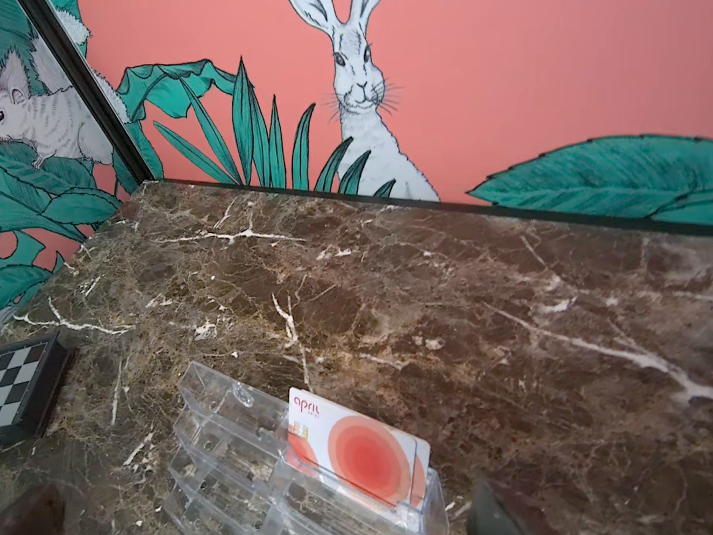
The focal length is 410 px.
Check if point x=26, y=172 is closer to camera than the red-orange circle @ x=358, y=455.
nope
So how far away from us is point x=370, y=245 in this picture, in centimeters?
51
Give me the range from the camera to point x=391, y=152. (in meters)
0.55
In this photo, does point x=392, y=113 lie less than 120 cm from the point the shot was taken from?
yep
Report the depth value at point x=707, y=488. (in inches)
12
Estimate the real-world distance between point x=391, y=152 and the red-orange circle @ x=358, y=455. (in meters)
0.38
